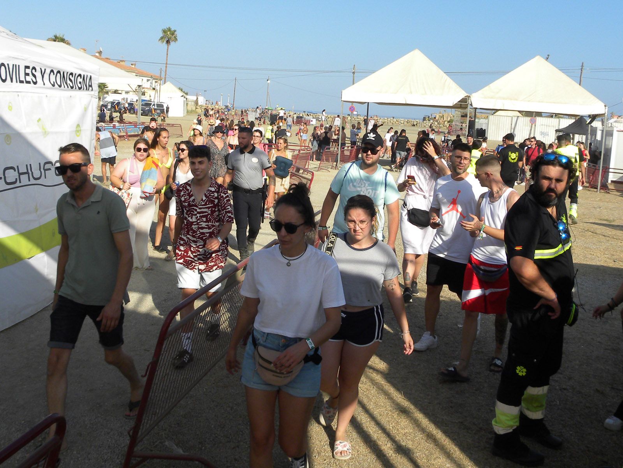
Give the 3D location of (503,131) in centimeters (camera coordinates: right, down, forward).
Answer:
(1434, -766, 4034)

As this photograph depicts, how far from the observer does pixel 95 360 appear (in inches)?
193

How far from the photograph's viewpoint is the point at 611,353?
547 centimetres

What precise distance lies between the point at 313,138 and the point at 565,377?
76.9 ft

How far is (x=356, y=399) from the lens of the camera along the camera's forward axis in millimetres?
3680

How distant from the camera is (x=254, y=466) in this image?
9.56 feet

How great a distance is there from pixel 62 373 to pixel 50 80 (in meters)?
3.68

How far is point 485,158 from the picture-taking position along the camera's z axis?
466 centimetres

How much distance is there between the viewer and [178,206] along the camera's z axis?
4.95 metres

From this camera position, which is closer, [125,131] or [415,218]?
[415,218]

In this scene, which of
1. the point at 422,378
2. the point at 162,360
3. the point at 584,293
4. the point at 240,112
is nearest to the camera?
the point at 162,360

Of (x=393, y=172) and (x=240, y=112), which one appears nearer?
(x=393, y=172)

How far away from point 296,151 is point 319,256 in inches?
969

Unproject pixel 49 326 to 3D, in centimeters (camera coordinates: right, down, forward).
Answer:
(-268, 94, 552)

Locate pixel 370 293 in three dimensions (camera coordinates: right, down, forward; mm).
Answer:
(389, 394, 3590)

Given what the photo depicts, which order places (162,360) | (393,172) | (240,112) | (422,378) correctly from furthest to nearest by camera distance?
(240,112) → (393,172) → (422,378) → (162,360)

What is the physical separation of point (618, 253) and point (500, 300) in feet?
22.6

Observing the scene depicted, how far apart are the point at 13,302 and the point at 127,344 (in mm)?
1318

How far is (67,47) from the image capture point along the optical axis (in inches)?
440

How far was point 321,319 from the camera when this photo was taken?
2949 millimetres

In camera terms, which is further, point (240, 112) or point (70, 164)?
point (240, 112)

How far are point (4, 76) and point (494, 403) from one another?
5325 millimetres

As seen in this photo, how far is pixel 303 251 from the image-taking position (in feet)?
9.52
